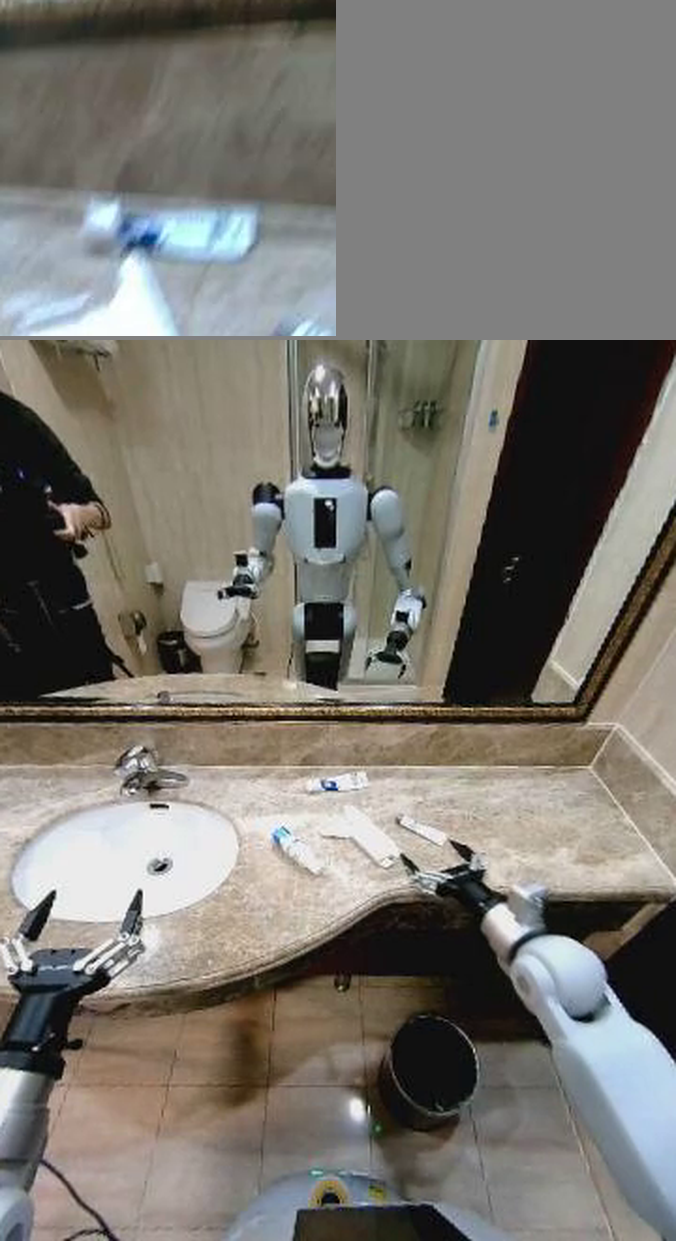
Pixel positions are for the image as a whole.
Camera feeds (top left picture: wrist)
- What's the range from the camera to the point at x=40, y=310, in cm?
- About 42.8 centimeters.
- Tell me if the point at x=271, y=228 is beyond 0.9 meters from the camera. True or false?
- False.
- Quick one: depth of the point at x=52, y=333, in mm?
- About 393 millimeters.
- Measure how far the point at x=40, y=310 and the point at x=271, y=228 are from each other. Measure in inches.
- About 8.6 inches.
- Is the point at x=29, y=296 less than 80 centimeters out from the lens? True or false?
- True.
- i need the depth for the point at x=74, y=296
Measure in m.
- About 0.444 meters.
